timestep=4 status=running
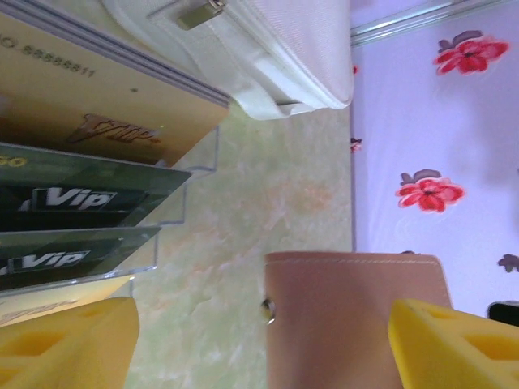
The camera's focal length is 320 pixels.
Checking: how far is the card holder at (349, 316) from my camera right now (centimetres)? 9.9 cm
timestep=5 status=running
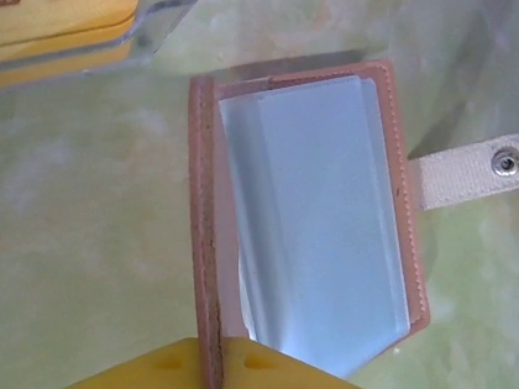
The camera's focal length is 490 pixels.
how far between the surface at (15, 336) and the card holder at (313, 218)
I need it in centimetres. 8.9 cm
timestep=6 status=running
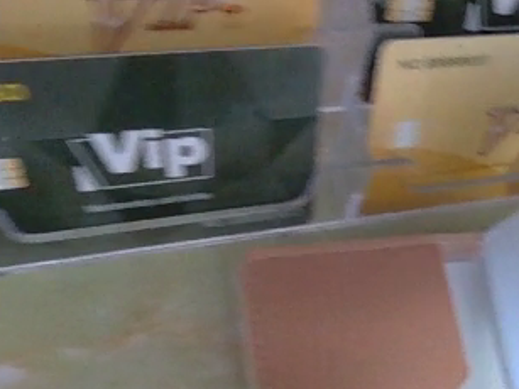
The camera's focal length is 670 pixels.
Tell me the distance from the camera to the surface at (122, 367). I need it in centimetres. 17.2 cm
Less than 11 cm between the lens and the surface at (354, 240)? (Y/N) N
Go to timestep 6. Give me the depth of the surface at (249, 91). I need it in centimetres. 15.8 cm
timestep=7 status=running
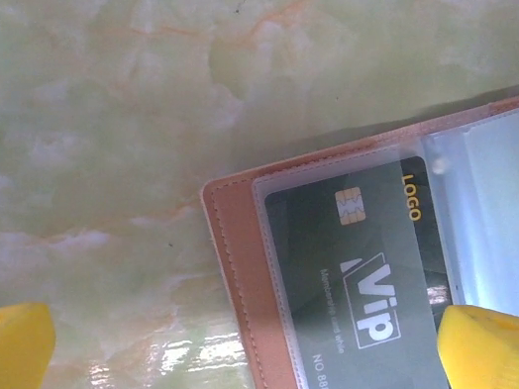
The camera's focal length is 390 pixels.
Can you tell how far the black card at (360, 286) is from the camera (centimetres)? 12.9 cm
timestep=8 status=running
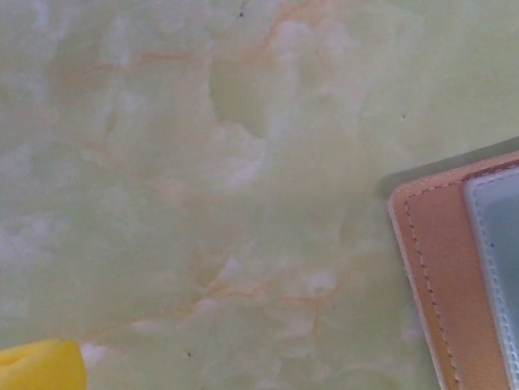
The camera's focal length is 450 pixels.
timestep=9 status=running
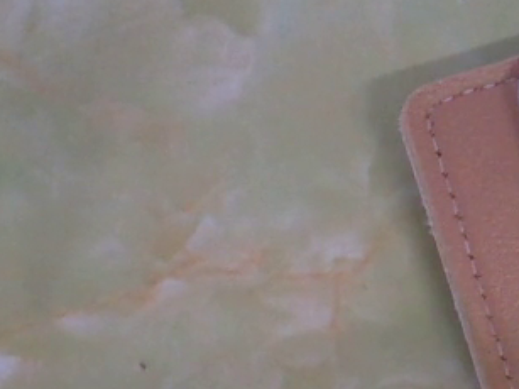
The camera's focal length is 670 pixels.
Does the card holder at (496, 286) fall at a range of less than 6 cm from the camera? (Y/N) N
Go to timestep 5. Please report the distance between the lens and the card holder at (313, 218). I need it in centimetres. 15.2 cm
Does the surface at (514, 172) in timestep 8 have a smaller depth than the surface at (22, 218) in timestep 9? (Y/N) Y
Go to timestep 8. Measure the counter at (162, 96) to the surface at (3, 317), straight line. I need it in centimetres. 6.6 cm
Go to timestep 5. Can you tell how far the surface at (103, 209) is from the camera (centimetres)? 12.8 cm
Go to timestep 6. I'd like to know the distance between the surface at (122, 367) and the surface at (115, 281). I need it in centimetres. 2.2 cm
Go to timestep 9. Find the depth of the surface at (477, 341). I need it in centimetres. 9.5 cm
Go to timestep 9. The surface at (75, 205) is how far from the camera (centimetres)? 10.6 cm
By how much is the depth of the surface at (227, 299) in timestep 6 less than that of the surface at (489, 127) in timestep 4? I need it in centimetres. 40.6 cm
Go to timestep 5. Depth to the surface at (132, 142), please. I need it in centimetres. 13.3 cm
